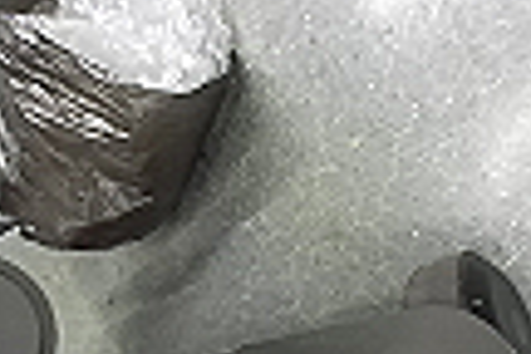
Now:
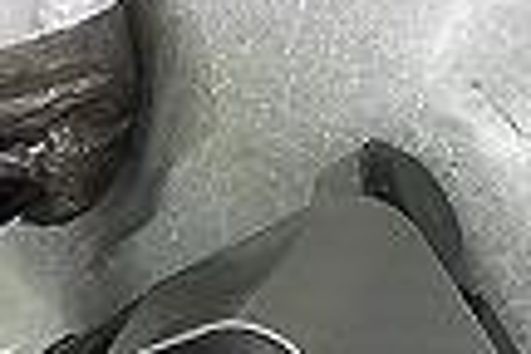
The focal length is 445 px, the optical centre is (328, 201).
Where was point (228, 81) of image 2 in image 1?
[330, 166]
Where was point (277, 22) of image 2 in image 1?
[388, 125]
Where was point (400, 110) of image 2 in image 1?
[494, 225]
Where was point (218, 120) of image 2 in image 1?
[313, 199]
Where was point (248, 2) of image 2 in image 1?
[364, 103]
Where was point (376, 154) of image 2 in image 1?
[472, 267]
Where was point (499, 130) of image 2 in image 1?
out of view
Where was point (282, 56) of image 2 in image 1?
[387, 155]
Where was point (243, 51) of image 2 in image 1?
[351, 144]
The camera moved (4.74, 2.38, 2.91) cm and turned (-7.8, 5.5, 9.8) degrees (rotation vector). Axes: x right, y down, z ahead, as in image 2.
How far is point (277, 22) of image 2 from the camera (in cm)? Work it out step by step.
Same point in image 1: (388, 125)
Lens distortion: small
Without the rotation = (388, 125) rotated by (7.8, -5.5, -9.8) degrees = (327, 56)
Shift in x = 327 − 277 = 50 px
Pixels from centre = 327 − 328 = -1 px
Depth = (focal length × move right − pixels from centre × move ahead) / shift = (445 × 4.74 − (-1) × 2.91) / 50 = (2109.3 − (-2.91)) / 50 = 2112.21 / 50 = 42.2 cm
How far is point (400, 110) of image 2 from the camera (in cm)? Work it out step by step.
Same point in image 1: (494, 225)
Lens distortion: small
Without the rotation = (494, 225) rotated by (7.8, -5.5, -9.8) degrees = (444, 140)
Shift in x = 444 − 400 = 44 px
Pixels from centre = 444 − 328 = 116 px
Depth = (focal length × move right − pixels from centre × move ahead) / shift = (445 × 4.74 − 116 × 2.91) / 44 = (2109.3 − 337.56) / 44 = 1771.74 / 44 = 40.3 cm
